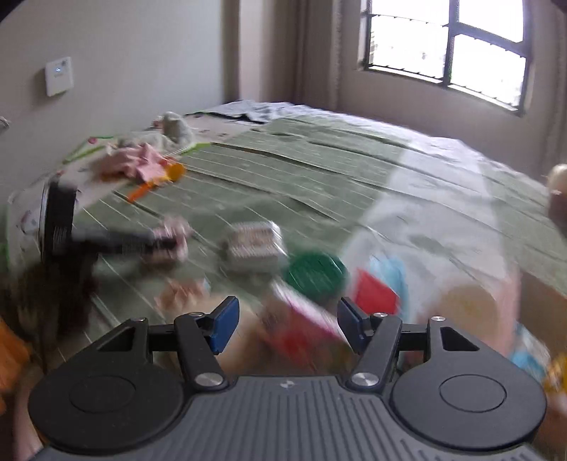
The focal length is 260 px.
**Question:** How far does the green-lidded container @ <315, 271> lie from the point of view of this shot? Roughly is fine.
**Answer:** Approximately 0.25 meters.

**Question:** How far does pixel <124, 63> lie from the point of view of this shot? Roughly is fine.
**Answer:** Approximately 0.91 meters.

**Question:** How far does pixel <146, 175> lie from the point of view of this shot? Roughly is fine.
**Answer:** Approximately 0.56 meters.

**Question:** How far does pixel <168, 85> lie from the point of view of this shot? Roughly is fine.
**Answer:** Approximately 1.19 meters.

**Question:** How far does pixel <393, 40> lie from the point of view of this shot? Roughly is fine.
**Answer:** Approximately 1.51 meters.

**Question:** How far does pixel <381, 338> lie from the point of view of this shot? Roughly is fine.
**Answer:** Approximately 0.07 meters.

